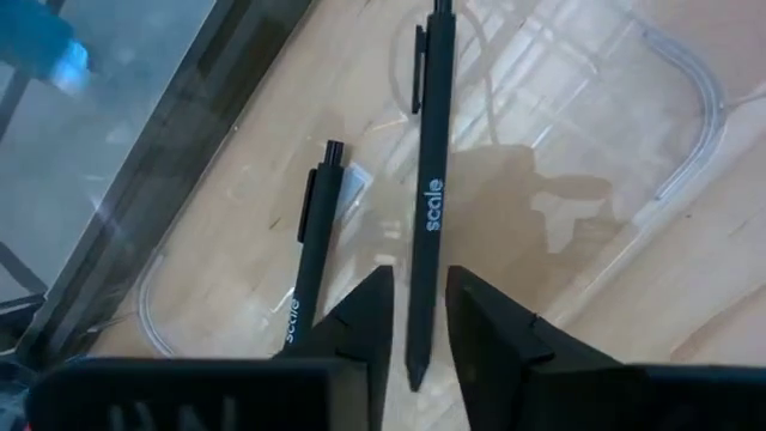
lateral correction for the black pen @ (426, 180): right: 0.4 centimeters
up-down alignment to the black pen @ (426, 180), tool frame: up: 2.1 centimeters
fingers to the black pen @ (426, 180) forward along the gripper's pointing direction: 4.2 centimeters
